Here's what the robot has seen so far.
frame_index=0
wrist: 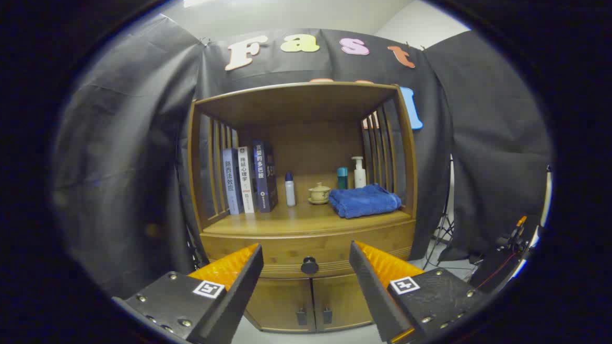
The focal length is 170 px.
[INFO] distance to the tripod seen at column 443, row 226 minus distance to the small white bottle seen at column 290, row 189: 27.5 centimetres
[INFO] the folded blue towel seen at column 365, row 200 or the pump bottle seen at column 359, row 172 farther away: the pump bottle
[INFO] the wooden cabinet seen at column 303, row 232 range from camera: 35.0 centimetres
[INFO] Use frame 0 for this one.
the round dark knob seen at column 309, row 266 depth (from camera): 31.7 centimetres
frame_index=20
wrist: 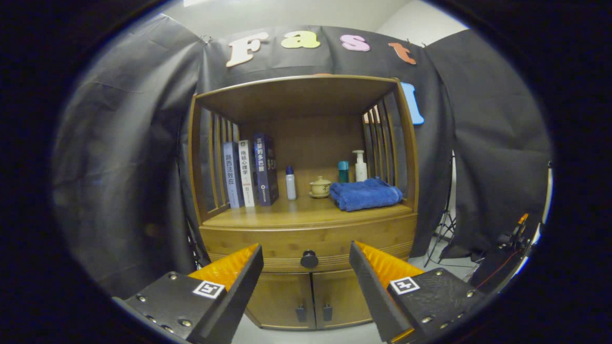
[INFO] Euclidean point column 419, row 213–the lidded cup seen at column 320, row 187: 70.2 centimetres
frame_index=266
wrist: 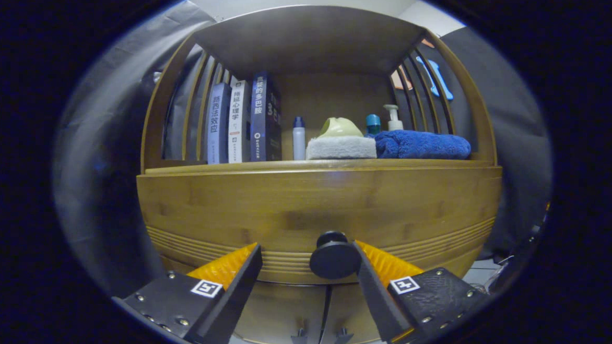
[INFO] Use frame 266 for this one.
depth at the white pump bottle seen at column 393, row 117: 41.2 centimetres
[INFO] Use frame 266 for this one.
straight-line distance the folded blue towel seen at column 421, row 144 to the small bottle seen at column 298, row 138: 28.5 centimetres
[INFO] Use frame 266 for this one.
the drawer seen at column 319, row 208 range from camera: 14.4 centimetres
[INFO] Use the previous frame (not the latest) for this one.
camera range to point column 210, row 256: 33.1 centimetres
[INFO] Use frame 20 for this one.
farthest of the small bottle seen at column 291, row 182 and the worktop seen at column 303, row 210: the small bottle
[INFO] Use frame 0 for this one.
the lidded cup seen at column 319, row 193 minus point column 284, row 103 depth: 13.6 centimetres
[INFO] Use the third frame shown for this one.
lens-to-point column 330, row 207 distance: 14.3 centimetres
